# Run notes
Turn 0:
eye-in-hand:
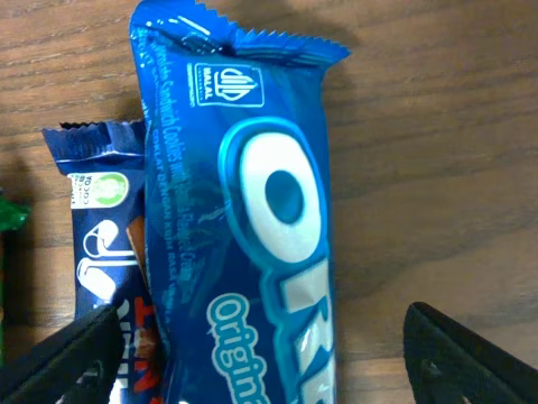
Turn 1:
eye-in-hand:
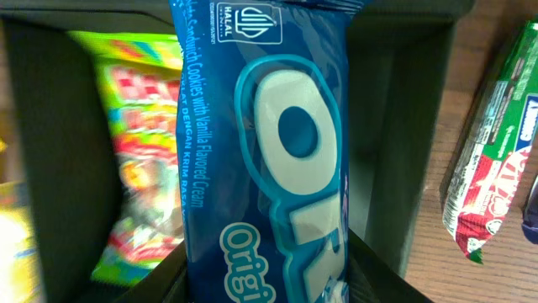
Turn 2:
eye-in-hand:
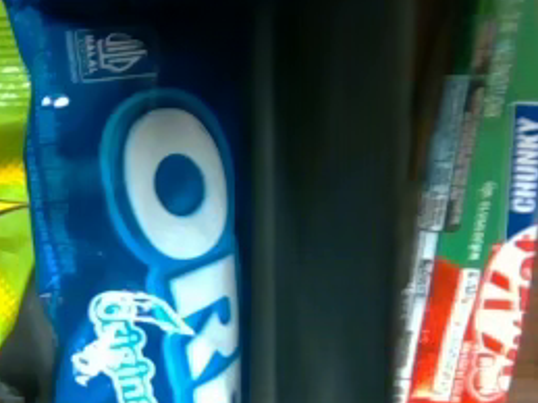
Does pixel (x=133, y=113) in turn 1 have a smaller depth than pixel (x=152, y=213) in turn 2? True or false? false
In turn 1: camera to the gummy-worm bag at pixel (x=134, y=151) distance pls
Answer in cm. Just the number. 18.9
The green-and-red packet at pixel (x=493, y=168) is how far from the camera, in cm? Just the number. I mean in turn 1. 14.6
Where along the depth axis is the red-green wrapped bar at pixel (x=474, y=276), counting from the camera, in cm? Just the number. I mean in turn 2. 16.0
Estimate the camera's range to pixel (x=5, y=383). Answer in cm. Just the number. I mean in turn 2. 16.2
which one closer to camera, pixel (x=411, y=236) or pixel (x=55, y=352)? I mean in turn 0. pixel (x=55, y=352)
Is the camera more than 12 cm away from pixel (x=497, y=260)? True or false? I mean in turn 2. true
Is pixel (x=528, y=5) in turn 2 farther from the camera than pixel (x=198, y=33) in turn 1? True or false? true
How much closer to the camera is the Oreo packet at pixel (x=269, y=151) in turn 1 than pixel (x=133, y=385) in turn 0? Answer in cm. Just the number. 3.3
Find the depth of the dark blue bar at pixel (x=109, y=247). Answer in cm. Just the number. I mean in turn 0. 9.6
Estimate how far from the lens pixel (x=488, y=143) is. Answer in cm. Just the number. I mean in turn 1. 14.4
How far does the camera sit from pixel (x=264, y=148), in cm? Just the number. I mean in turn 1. 6.5
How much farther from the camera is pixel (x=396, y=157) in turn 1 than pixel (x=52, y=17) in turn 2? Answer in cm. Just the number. 3.0
